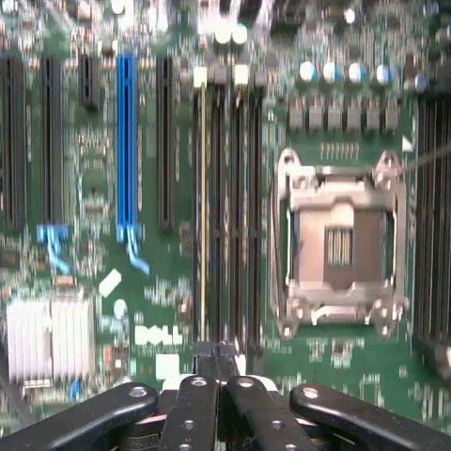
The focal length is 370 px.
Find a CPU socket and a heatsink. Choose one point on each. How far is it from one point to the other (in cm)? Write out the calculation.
CPU socket: pixel (341, 263), depth ≈ 20.4 cm
Heatsink: pixel (49, 331), depth ≈ 19.9 cm
Gap across the image ≈ 16.4 cm
Depth gap = 20.4 - 19.9 = 0.5 cm
Total distance = √(gap across the image² + depth gap²) = √(16.4² + 0.5²) = 16.4 cm
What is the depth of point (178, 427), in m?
0.082
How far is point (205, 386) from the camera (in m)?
0.107
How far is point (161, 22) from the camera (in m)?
0.201
